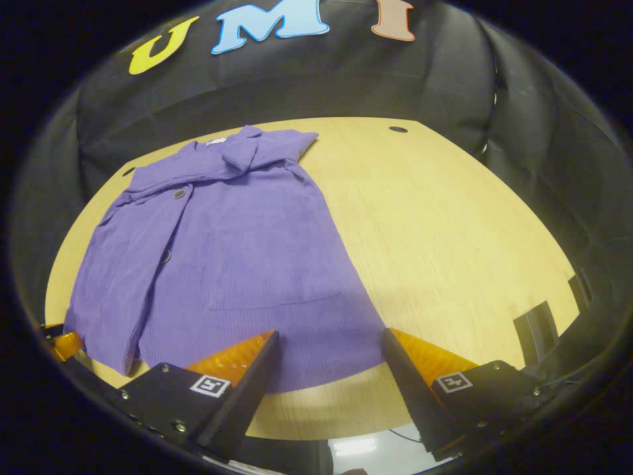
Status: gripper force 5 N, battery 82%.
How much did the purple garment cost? Can't tell from the photo.
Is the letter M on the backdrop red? No, the letter M is light blue.
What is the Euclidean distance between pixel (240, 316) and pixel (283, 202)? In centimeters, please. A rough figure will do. Just about 16 cm.
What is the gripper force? 5 N.
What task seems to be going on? A gripper seems to be folding a purple garment on a table.
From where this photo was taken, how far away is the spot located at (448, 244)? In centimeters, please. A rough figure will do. About 20 cm.
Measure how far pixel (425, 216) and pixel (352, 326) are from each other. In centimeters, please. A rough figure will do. ~18 cm
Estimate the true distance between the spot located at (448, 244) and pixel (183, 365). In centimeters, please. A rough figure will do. ~30 cm
